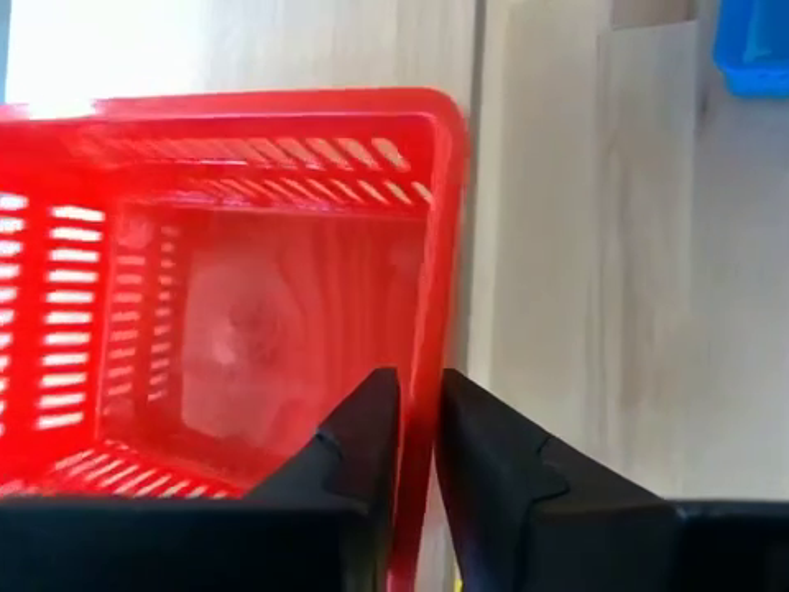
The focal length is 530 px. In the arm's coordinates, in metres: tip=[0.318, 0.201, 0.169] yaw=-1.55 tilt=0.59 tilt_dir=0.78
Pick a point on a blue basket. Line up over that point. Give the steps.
Blue basket: at (775, 66)
Going straight down, the gripper lands at: (544, 358)
Gap right in the image ≈ 0.093 m
Gap up in the image ≈ 0.113 m
Image right, in the arm's axes = (cos(yaw), sin(yaw)) = (cos(-1.55), sin(-1.55)) = (0.021, -1.000)
Image up, in the arm's axes = (-sin(yaw), cos(yaw)) = (1.000, 0.021)
Move = gap right * image right + gap up * image up = 0.093 * (0.021, -1.000) + 0.113 * (1.000, 0.021) = (0.115, -0.091) m
Goal = tip + move = (0.318, 0.201) + (0.115, -0.091) = (0.433, 0.110) m
Distance to move = sqrt(0.115^2 + (-0.091)^2) = 0.147 m
Lined up before the move (within 0.02 m)? 0.147 >= 0.02, so no
